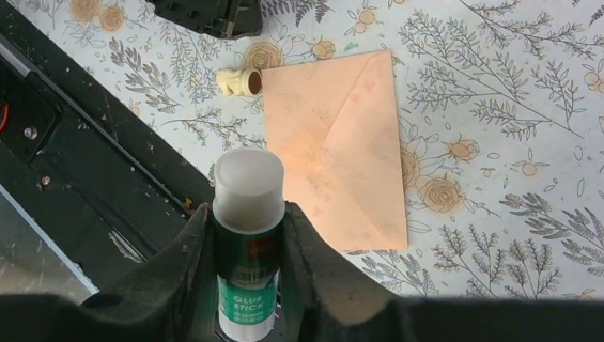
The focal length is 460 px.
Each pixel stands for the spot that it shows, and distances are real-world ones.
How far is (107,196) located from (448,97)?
1.080 ft

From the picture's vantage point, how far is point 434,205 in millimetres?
377

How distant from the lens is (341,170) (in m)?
0.39

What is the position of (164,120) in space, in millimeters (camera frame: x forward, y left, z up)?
(437, 135, 49)

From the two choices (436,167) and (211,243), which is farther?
(436,167)

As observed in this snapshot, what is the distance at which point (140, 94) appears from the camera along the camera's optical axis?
1.457 ft

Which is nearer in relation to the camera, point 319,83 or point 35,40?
point 319,83

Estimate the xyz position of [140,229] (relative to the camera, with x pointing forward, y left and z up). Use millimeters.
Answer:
(439, 158, -57)

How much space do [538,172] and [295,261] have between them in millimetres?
313

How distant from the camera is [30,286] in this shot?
47.1 centimetres

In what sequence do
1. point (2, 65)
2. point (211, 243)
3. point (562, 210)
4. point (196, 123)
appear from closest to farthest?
1. point (211, 243)
2. point (562, 210)
3. point (196, 123)
4. point (2, 65)

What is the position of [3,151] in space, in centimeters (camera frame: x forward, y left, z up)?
(48.1, 33.4, 2.2)

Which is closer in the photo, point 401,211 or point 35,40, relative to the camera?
point 401,211

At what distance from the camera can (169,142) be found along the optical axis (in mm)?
435

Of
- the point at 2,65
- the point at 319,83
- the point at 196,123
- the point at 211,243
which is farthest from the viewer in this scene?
the point at 2,65

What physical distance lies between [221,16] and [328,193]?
6.60 inches

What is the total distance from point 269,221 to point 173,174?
0.34 m

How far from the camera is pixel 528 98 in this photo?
0.36m

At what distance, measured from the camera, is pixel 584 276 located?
353mm

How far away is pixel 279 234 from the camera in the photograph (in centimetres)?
12.8

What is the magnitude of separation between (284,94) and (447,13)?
14.6 centimetres

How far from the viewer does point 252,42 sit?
1.366 ft

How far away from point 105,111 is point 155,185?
0.322 feet
